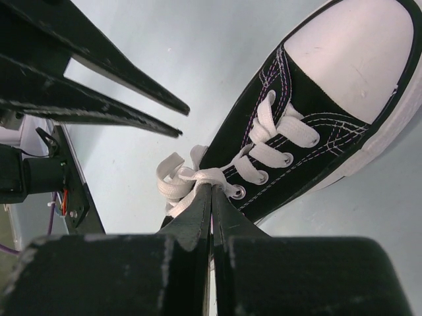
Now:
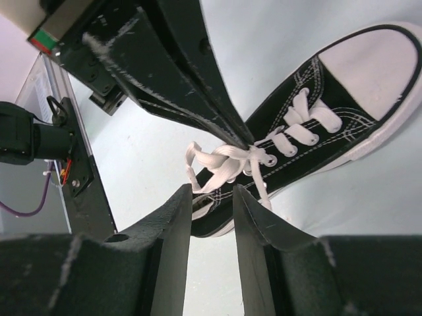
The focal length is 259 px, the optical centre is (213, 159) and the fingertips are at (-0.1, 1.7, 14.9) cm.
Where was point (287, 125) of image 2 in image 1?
[253, 143]
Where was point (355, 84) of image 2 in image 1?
[329, 79]
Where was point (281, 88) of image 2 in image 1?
[247, 92]
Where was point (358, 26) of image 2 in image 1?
out of view
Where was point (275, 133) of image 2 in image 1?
[240, 155]
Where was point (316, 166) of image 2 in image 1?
[300, 189]
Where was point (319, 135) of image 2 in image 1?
[292, 154]
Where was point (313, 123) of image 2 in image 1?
[280, 139]
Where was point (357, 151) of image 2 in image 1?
[350, 166]
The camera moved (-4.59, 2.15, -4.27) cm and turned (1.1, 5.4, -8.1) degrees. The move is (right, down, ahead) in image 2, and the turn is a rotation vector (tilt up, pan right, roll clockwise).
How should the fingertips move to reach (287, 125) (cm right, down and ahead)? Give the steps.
Same point in image 1: (253, 143)
Lens distortion: small
Corrected for the turn = (253, 143) rotated by (-1.1, -5.4, 8.1) degrees = (230, 152)
Shift in x = 230 - 287 = -57 px
Pixels from centre = 230 - 213 = 17 px
Depth = (focal length * move right - pixels from centre * move ahead) / shift = (259 * (-4.59) - 17 * (-4.27)) / (-57) = (-1188.81 - (-72.59)) / (-57) = -1116.22 / (-57) = 19.6 cm
Right of the camera = (x - centre x) * depth / focal length = (287 - 213) * 19.6 / 259 = 5.6 cm
Down from the camera = (y - centre y) * depth / focal length = (125 - 159) * 19.6 / 259 = -2.6 cm
Offset = (right, down, depth) - fingertips = (5.6, -2.6, 19.6) - (-0.1, 1.7, 14.9) = (5.7, -4.3, 4.7) cm
Would closing now pinch that exact spot? no
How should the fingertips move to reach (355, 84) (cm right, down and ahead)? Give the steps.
Same point in image 1: (329, 79)
Lens distortion: small
Corrected for the turn = (329, 79) rotated by (-1.1, -5.4, 8.1) degrees = (310, 102)
Shift in x = 310 - 355 = -45 px
Pixels from centre = 310 - 213 = 97 px
Depth = (focal length * move right - pixels from centre * move ahead) / shift = (259 * (-4.59) - 97 * (-4.27)) / (-45) = (-1188.81 - (-414.19)) / (-45) = -774.62 / (-45) = 17.2 cm
Right of the camera = (x - centre x) * depth / focal length = (355 - 213) * 17.2 / 259 = 9.4 cm
Down from the camera = (y - centre y) * depth / focal length = (84 - 159) * 17.2 / 259 = -5.0 cm
Offset = (right, down, depth) - fingertips = (9.4, -5.0, 17.2) - (-0.1, 1.7, 14.9) = (9.5, -6.7, 2.3) cm
Would closing now pinch that exact spot? no
